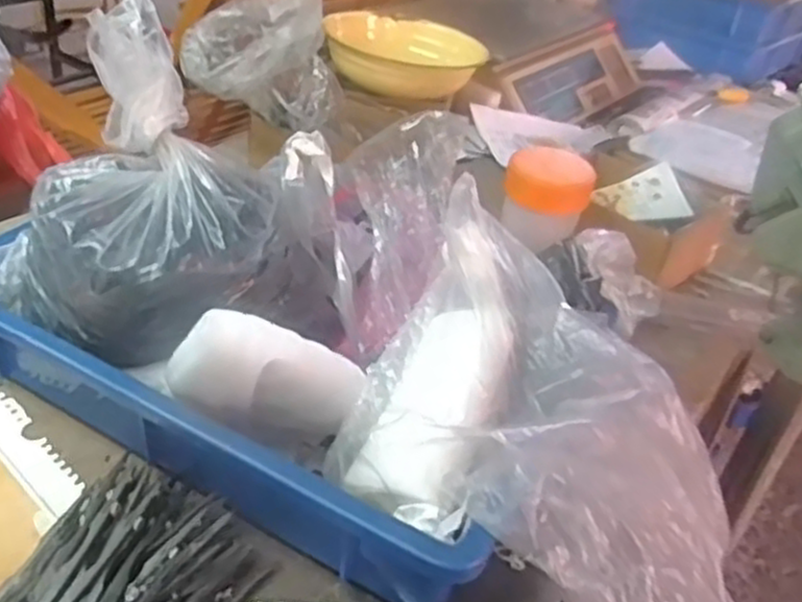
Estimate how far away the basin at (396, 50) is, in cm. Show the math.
Opposite edges: (324, 33), (489, 59)
Actual span ≈ 20.3 cm
Apparent span = sqrt((489 - 324)^2 + (59 - 33)^2) = 167 px
Focal length ≈ 780 px
Distance from the camera = focal length * actual span / apparent span = 780 * 20.3 / 167 = 94.8 cm
